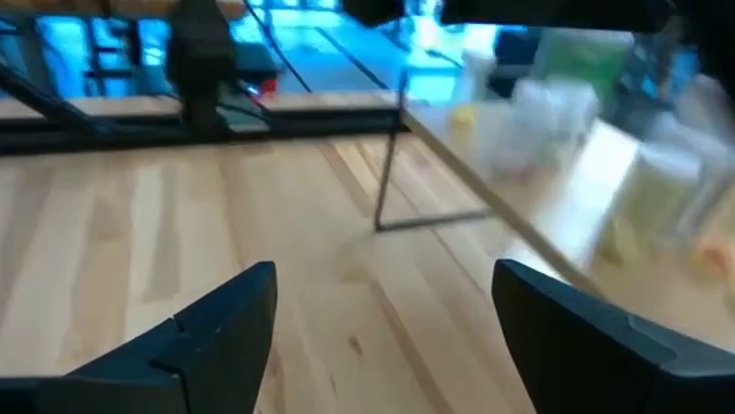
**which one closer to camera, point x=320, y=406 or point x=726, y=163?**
point x=726, y=163

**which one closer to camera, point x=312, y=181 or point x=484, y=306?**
point x=484, y=306

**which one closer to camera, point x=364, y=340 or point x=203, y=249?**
point x=364, y=340

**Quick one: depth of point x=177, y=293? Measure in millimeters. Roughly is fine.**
367

